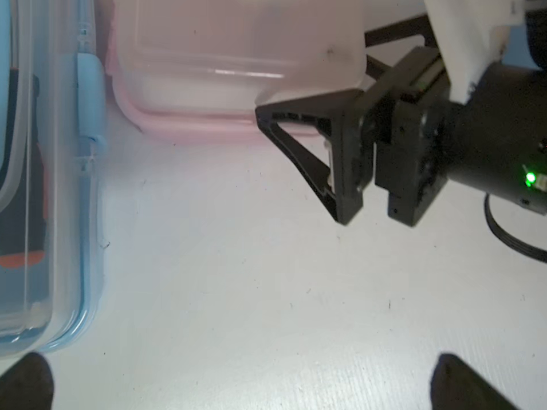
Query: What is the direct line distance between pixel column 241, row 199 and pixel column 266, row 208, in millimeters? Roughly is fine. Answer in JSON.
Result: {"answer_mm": 22}
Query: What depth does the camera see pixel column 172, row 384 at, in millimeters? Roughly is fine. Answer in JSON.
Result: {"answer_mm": 294}
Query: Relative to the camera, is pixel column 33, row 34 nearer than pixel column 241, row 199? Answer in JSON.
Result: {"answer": true}
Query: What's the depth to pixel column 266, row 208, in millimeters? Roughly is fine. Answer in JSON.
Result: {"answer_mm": 324}
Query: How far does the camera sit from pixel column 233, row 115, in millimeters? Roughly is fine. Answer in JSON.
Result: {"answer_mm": 237}
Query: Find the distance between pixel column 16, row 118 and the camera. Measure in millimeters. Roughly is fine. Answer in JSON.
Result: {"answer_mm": 171}
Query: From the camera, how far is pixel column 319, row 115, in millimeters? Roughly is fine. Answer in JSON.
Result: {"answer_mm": 186}
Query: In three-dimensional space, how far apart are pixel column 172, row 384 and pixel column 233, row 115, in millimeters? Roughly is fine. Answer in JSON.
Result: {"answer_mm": 191}
